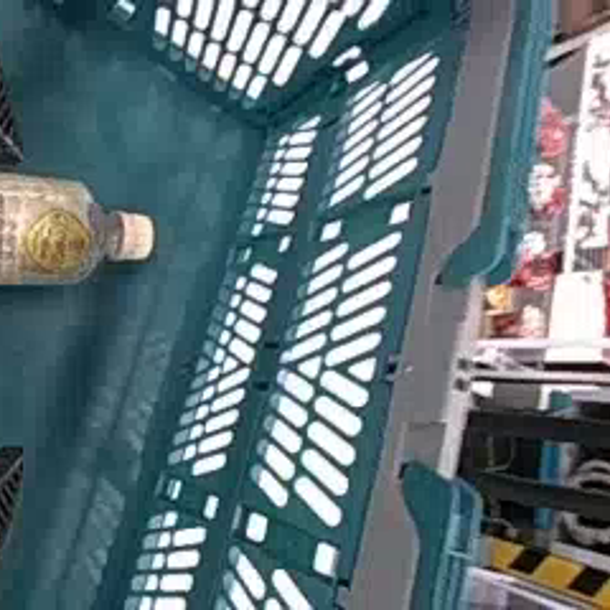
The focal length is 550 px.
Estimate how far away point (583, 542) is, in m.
1.708
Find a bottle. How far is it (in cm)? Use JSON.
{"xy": [16, 230], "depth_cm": 29.7}
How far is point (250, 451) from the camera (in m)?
0.308
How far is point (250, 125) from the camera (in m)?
0.461
